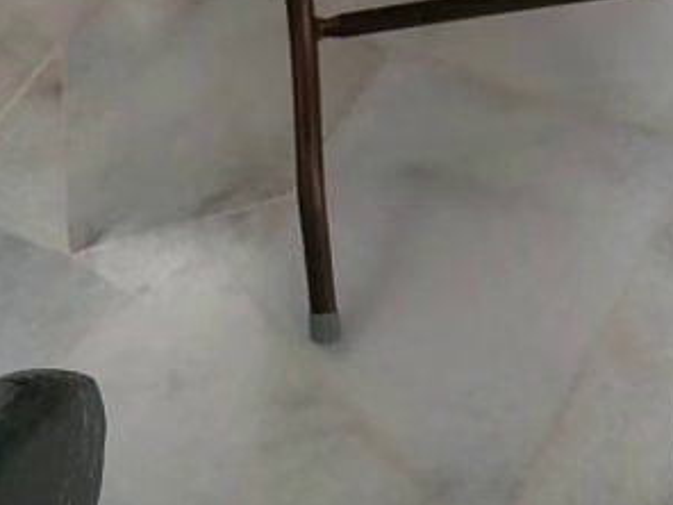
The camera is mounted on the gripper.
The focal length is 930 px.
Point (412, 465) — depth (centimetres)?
It's roughly 69.9 cm from the lens.
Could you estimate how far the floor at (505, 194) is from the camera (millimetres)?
I'd say 795 mm.
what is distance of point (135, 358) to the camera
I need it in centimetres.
78.8 cm, roughly.
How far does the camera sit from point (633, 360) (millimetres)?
The camera is 704 mm from point (633, 360).
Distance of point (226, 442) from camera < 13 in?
no
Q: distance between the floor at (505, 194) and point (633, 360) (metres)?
Straight line: 0.181 m.
